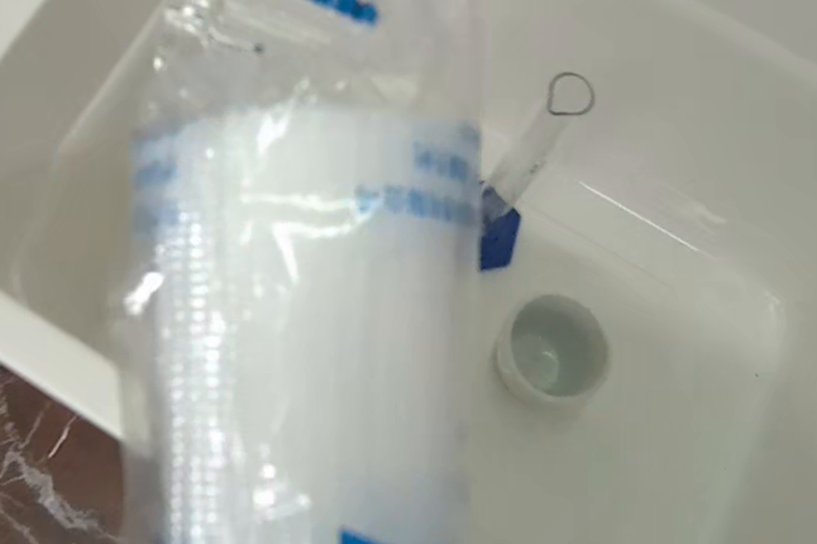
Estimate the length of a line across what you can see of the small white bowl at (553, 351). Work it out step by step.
True span: about 4.5 cm
Edge pixels: (508, 321), (597, 386)
Span in pixels = sqrt((597 - 508)^2 + (386 - 321)^2) = 110 px
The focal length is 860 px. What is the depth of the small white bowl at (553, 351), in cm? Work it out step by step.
Distance = focal length * true span / span in pixels = 860 * 4.5 / 110 = 35.2 cm
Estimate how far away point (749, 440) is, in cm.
37.5
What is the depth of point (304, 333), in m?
0.07
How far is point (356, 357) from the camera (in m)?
0.07
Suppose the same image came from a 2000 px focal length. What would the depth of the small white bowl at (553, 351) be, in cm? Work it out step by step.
Distance = focal length * true span / span in pixels = 2000 * 4.5 / 110 = 81.8 cm
